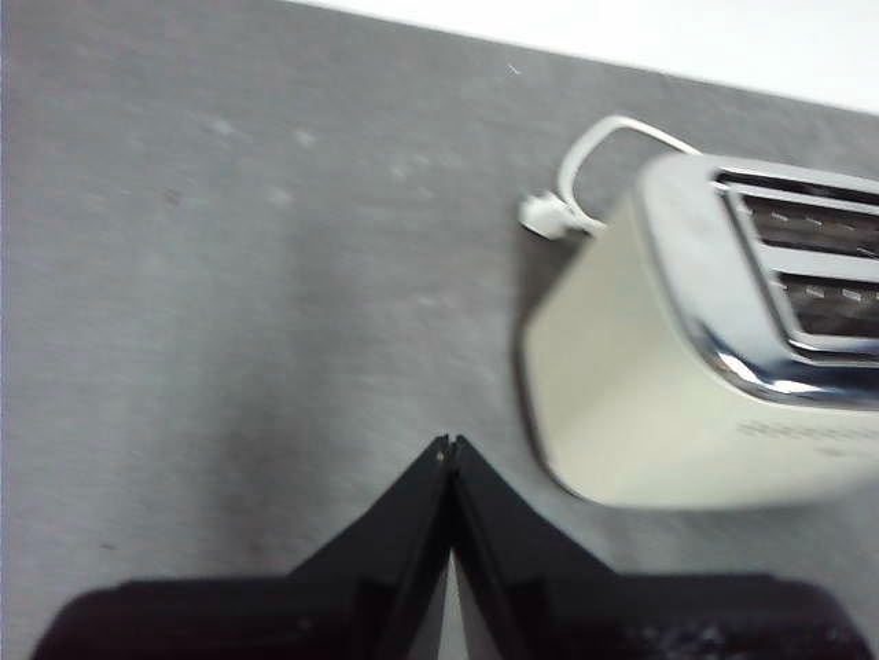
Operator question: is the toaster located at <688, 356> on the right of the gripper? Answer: yes
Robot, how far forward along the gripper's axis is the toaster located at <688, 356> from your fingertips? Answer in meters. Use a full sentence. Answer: Along the tool axis, the toaster located at <688, 356> sits beyond the tool tip by 0.152 meters.
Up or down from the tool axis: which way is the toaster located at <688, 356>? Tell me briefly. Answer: Move the gripper down.
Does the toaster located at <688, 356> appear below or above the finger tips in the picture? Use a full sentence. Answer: In the picture, the toaster located at <688, 356> is above the finger tips.
